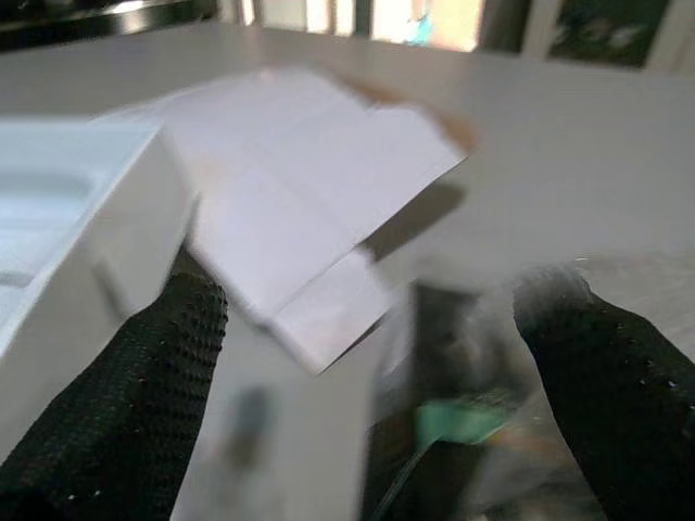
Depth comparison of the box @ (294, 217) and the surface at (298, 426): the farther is the box @ (294, 217).
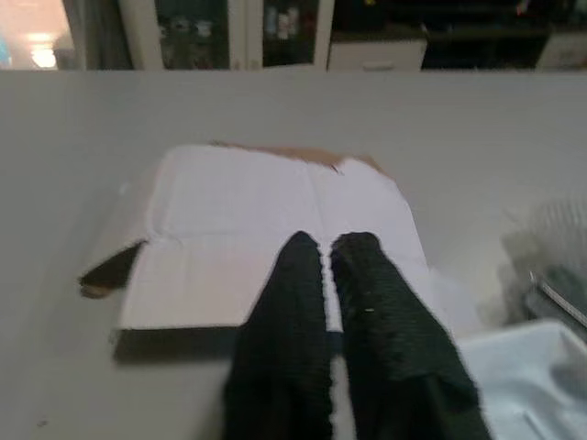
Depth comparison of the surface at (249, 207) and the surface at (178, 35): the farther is the surface at (178, 35).
